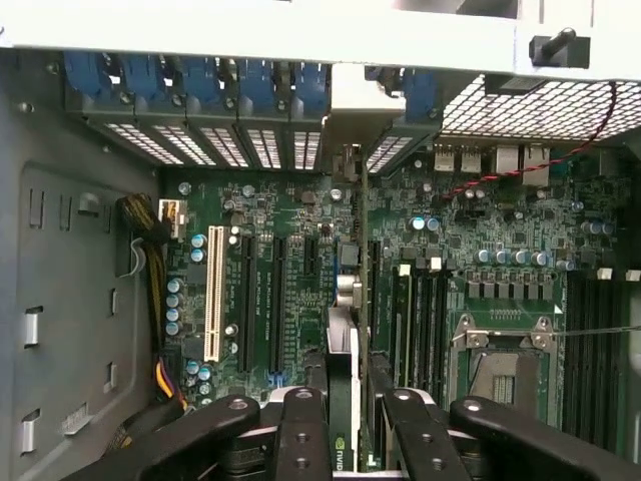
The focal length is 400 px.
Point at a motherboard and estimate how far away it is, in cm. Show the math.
Pixel: (473, 268)
Edges: (168, 277), (571, 292)
Apparent size = √((571 − 168)² + (292 − 277)²) = 403 px
True size ≈ 27.4 cm
Depth = focal length × true size ÷ apparent size = 400 × 27.4 ÷ 403 = 27.2 cm
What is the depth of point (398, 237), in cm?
26.5
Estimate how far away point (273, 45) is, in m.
0.11
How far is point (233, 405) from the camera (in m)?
0.10
